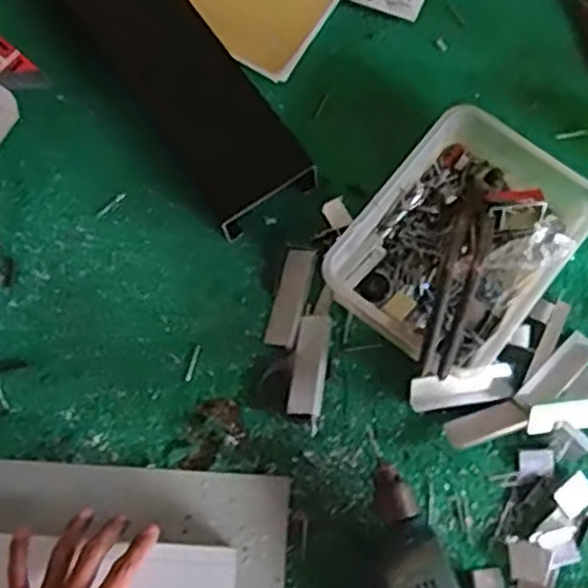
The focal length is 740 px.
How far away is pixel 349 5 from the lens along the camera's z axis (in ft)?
2.653

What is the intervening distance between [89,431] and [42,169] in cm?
26.7

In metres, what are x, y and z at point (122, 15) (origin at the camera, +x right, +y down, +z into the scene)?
(-0.173, -0.281, 0.780)

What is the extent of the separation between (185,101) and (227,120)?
48 millimetres

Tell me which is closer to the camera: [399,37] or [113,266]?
[113,266]

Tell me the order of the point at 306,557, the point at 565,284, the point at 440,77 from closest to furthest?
1. the point at 306,557
2. the point at 565,284
3. the point at 440,77

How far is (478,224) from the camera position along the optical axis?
0.688 m

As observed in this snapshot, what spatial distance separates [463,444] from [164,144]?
41.2 centimetres

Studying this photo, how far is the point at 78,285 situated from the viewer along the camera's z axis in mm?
708

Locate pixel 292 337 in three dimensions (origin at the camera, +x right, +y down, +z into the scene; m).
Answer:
(-0.001, 0.041, 0.687)

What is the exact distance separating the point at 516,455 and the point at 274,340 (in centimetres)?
23.9

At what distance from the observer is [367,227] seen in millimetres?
678

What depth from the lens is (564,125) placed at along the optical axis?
0.769 meters

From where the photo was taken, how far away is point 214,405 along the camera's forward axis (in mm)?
668

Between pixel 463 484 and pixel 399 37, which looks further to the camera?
pixel 399 37

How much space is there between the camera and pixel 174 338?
69.4cm

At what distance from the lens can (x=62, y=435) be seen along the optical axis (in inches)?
25.99

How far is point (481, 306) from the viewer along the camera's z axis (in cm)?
67.6

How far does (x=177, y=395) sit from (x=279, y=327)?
0.367ft

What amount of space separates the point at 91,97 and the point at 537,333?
19.49 inches

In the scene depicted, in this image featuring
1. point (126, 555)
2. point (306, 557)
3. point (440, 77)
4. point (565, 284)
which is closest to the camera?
point (126, 555)

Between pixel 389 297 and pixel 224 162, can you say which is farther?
pixel 224 162

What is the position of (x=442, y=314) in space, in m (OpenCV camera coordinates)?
(0.129, 0.018, 0.645)
